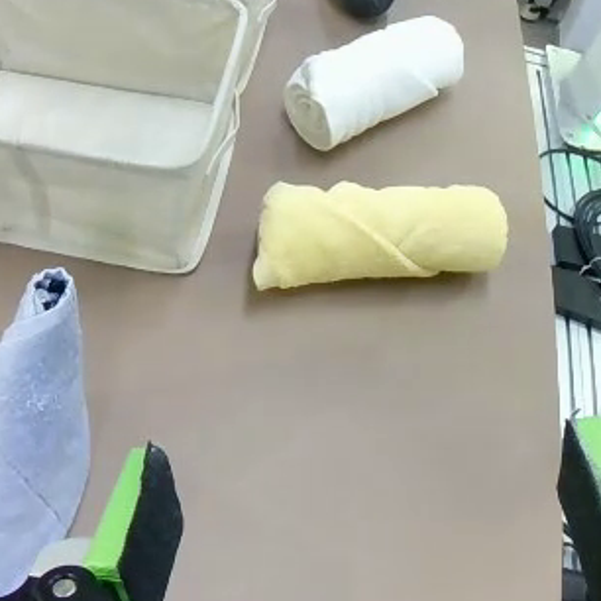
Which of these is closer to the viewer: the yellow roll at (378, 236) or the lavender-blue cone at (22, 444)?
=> The lavender-blue cone
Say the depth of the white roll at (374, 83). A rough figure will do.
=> 0.69 m
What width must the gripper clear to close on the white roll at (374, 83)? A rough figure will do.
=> 0.09 m
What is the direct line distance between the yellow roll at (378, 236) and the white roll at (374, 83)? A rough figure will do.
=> 0.19 m
